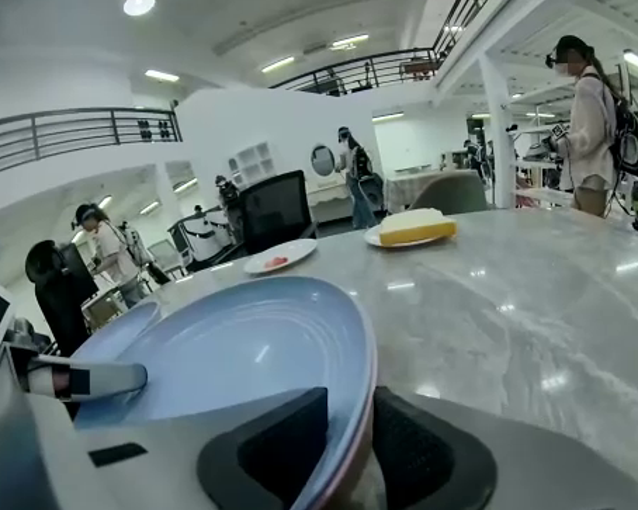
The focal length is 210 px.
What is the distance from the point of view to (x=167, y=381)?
15.9cm

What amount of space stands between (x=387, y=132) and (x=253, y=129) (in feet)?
11.103

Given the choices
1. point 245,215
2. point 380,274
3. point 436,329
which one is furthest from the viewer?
point 245,215

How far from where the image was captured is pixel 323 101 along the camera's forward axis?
3448 mm

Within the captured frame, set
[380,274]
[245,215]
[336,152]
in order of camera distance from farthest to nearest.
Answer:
1. [336,152]
2. [245,215]
3. [380,274]

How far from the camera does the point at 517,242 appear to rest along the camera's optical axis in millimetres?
219

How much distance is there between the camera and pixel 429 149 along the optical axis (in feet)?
16.491

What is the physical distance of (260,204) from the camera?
53.33 inches

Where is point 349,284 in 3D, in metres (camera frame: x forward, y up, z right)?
(0.255, -0.036, 0.036)

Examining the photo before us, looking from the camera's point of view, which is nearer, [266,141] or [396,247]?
[396,247]

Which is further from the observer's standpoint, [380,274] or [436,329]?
[380,274]

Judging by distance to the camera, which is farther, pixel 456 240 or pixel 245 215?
pixel 245 215

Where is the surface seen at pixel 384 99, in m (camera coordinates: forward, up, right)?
(4.274, 3.635, 1.360)

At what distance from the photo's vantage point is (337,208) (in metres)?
3.942

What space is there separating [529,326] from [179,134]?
5624 mm

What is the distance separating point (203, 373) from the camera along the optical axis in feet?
0.531

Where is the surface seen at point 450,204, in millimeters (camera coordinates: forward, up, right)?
(752, 218, 515)

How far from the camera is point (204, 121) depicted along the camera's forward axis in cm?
378.6

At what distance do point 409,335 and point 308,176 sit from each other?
4.006 metres

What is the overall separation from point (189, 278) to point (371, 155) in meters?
3.833

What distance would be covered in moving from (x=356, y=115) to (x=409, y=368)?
14.009ft

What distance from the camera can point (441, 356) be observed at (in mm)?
119

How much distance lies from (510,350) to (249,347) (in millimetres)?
204
